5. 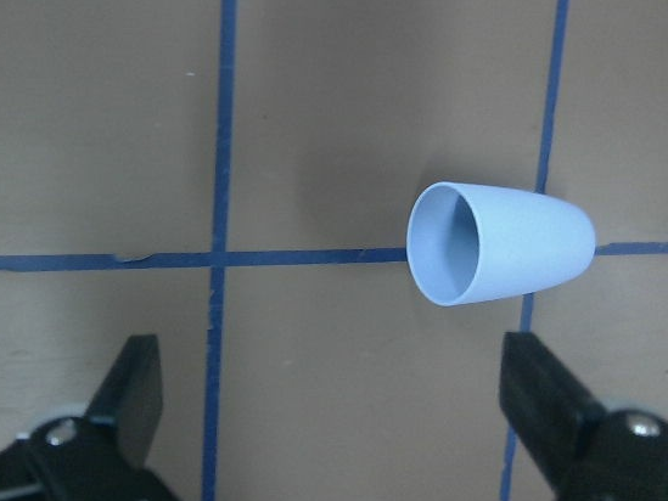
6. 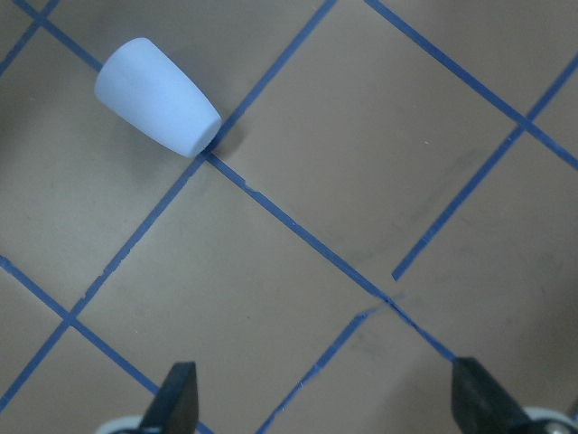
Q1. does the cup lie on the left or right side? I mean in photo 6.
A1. left

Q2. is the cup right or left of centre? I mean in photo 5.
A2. right

